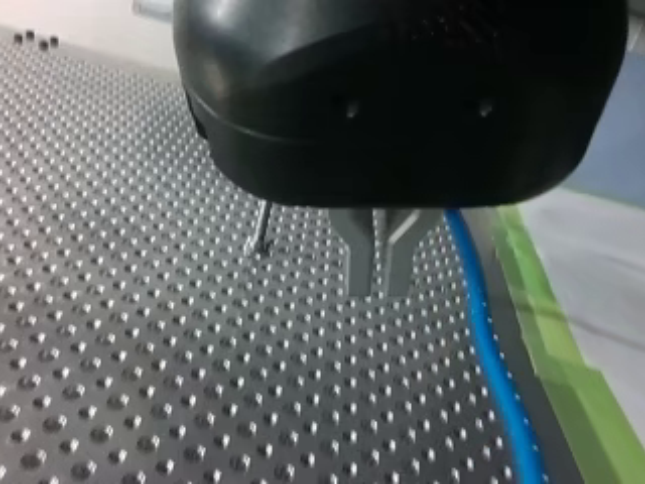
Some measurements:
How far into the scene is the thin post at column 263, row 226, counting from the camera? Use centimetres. 43.4
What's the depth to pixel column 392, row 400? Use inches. 12.9
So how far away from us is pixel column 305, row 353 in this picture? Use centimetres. 34.4
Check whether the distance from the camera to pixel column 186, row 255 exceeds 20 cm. Yep
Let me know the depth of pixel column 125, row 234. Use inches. 16.1
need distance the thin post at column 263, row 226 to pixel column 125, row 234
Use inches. 3.6
